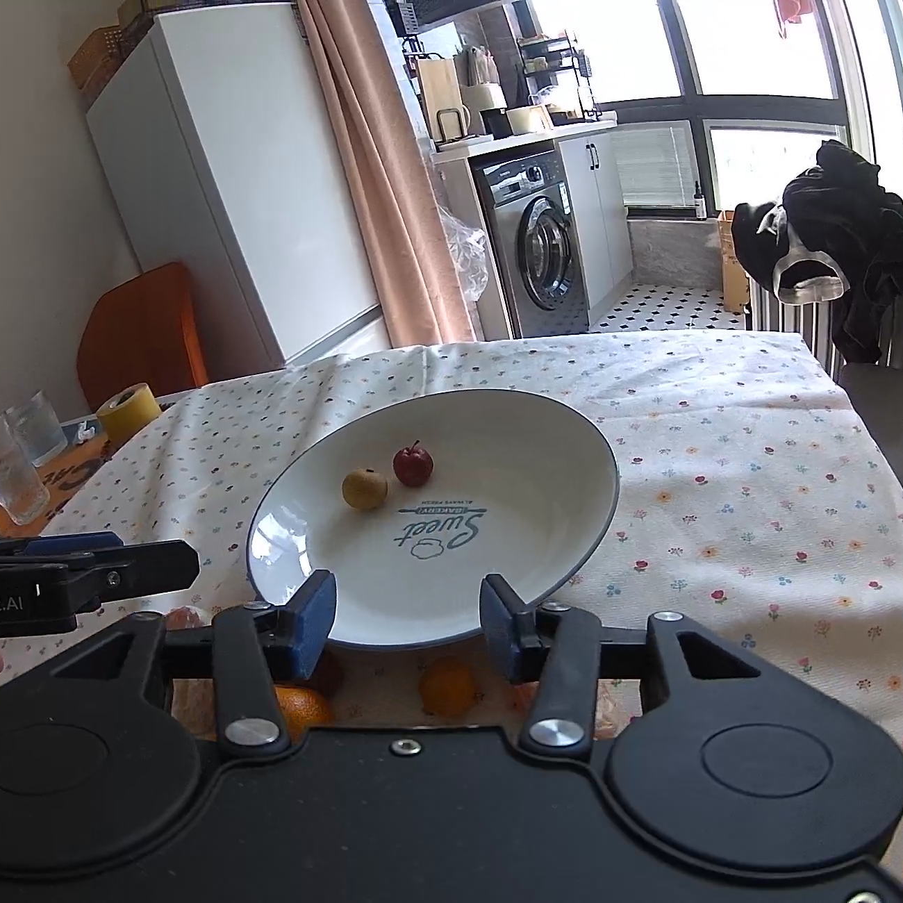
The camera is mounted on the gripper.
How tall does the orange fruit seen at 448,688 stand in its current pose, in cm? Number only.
1.8
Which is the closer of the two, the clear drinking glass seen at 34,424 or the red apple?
red apple
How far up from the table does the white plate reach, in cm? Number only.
3.5
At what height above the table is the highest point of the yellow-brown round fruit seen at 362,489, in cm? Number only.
2.8
